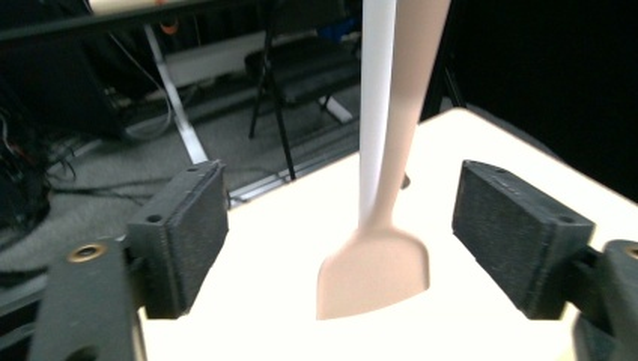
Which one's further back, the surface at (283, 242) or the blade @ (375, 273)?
surface at (283, 242)
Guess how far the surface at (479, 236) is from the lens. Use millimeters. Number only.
97
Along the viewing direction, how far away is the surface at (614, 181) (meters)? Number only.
1.200
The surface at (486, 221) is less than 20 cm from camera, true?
yes
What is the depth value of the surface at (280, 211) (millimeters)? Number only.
483
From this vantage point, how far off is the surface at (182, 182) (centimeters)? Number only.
9.0
